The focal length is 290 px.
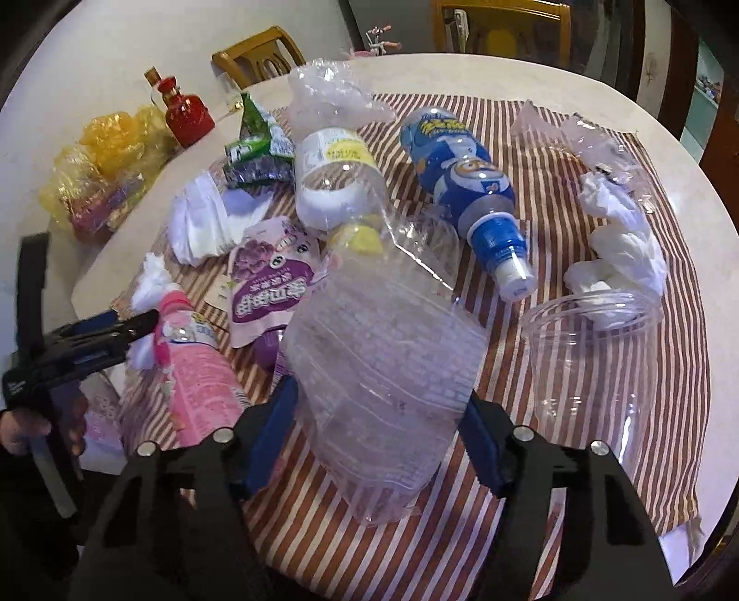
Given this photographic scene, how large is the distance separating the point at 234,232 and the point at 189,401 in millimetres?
154

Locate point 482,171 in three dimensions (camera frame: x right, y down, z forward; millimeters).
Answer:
(63, -79, 145)

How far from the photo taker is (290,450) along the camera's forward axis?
0.476 ft

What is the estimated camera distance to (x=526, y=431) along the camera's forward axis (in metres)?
0.073

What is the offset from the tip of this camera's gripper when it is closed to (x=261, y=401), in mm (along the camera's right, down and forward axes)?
(-72, 23, 32)

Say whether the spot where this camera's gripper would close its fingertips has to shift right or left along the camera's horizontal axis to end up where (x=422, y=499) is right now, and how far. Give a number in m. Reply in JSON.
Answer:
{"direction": "right", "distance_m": 0.023}

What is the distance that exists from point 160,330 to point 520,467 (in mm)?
210

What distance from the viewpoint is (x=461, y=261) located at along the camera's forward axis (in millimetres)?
177

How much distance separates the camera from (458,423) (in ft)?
0.318

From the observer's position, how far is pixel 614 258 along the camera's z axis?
12.2 centimetres

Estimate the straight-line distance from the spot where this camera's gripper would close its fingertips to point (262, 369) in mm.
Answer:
85

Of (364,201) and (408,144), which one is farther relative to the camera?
(408,144)

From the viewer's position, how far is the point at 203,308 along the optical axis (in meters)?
0.211

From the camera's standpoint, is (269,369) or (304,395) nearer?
(304,395)

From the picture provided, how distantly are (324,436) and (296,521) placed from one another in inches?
3.03

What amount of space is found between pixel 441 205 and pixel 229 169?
0.655 feet

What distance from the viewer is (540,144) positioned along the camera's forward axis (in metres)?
0.220

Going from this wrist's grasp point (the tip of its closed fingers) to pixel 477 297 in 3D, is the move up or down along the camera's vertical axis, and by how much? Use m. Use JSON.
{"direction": "up", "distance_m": 0.042}

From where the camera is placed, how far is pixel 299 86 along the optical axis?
233 millimetres

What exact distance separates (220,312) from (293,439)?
12.0 cm

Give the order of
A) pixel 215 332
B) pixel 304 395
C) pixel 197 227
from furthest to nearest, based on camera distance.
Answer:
pixel 197 227, pixel 215 332, pixel 304 395

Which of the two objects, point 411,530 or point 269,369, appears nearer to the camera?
point 411,530

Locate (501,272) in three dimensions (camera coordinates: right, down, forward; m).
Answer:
(0.067, -0.018, 0.138)

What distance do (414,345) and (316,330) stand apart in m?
0.040

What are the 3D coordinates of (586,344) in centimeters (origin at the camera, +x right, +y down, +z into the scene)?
(12.7, 2.3, 13.4)

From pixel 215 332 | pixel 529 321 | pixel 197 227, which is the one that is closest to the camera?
pixel 529 321

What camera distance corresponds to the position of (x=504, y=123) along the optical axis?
0.250m
